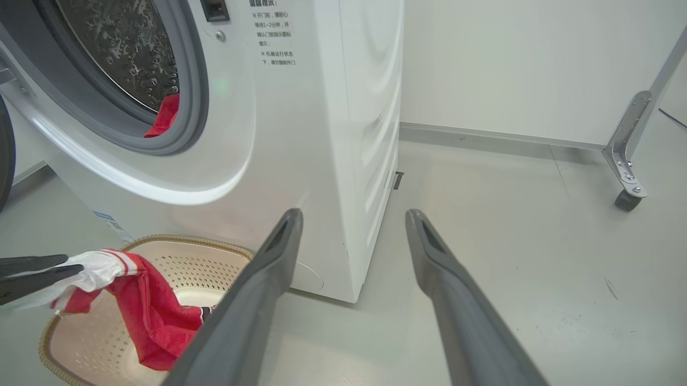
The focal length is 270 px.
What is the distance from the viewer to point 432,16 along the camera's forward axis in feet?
1.99

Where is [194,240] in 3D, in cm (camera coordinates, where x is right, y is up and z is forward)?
(-25.5, -5.6, 45.2)

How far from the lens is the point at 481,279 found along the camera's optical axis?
0.51 m

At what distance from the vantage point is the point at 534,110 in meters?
0.67

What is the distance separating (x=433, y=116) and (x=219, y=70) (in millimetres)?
655

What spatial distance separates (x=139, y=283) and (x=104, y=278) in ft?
0.13

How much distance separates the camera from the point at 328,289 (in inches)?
17.82

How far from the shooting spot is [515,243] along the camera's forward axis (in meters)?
0.57

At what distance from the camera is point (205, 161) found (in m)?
0.34

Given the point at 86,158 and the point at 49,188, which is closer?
the point at 86,158

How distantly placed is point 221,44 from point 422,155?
0.70 meters

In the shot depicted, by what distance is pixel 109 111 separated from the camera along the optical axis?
1.247 feet

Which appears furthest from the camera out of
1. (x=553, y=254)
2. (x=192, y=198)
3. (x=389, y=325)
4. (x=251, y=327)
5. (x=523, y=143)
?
(x=523, y=143)

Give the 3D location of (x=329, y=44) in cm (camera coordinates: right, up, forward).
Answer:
(-1.0, 13.1, 21.0)

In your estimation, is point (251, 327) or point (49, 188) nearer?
point (251, 327)

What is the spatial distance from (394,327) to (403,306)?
0.04 m

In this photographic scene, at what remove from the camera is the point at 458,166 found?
0.78m

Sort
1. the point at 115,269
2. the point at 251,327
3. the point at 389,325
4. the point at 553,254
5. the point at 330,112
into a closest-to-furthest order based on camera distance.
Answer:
the point at 251,327 → the point at 330,112 → the point at 115,269 → the point at 389,325 → the point at 553,254

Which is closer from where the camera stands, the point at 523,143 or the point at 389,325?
the point at 389,325

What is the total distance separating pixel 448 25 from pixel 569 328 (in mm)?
671

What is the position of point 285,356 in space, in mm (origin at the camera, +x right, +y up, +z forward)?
(-95, -247, 435)

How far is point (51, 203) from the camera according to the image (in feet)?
2.65

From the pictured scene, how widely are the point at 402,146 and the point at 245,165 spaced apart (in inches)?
26.86
